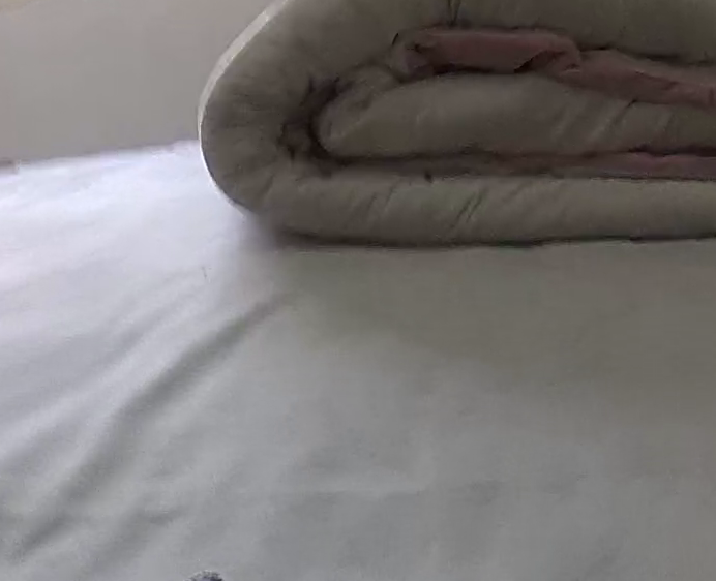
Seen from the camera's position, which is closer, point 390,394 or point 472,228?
point 390,394

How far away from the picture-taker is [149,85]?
2.149m

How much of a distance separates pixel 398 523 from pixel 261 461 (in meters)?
0.064

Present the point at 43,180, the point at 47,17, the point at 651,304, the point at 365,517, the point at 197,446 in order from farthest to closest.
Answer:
the point at 47,17 > the point at 43,180 > the point at 651,304 > the point at 197,446 > the point at 365,517

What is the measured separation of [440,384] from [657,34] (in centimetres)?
36.9

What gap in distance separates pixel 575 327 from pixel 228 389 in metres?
0.184

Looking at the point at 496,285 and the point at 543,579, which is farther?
the point at 496,285

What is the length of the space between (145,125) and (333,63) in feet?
5.824

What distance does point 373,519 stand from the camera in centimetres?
24.1

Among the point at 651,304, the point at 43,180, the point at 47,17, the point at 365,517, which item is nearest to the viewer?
the point at 365,517

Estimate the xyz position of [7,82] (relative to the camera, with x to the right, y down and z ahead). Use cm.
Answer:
(-101.9, -67.5, 210.9)

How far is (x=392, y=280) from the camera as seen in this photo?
0.480 m

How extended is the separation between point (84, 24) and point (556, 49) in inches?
75.44

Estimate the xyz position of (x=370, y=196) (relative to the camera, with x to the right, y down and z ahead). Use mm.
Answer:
(10, -67, 545)

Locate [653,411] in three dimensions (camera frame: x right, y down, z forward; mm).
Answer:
(125, 45, 303)

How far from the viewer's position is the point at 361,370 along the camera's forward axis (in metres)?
0.354

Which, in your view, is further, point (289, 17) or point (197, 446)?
point (289, 17)

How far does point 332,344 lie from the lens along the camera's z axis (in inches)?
15.15

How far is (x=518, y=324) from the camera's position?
400 mm

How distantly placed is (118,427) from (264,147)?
28.6 centimetres

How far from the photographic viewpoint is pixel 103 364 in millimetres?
376

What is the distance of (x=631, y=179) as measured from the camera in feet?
1.830

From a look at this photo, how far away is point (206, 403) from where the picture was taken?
326 mm
